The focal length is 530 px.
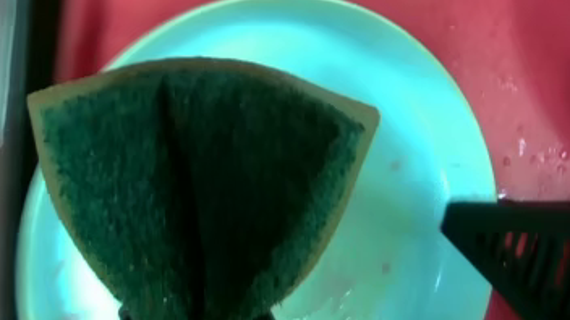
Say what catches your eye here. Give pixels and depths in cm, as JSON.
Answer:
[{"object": "blue-green plate", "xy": [413, 157], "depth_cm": 23.1}, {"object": "folded green sponge", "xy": [201, 168], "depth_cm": 7.6}]

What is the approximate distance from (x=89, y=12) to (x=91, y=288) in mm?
100

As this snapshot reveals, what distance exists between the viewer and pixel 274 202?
0.254 ft

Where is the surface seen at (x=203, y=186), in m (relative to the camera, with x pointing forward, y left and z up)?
(0.076, 0.012, -0.004)

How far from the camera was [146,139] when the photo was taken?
75mm

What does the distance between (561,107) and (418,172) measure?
0.081 metres

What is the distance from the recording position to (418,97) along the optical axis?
224 mm

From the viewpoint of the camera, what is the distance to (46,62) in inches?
6.87

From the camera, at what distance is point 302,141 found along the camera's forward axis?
0.080 meters

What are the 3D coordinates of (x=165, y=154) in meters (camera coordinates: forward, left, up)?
(0.076, 0.017, 0.001)

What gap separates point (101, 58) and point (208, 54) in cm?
3.9

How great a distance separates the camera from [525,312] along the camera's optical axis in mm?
210

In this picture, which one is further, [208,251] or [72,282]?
[72,282]

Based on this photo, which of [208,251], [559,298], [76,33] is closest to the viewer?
[208,251]

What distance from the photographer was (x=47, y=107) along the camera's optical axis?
0.073 m

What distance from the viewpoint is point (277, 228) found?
0.077 meters

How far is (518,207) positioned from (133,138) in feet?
0.595

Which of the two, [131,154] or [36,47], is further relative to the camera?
[36,47]
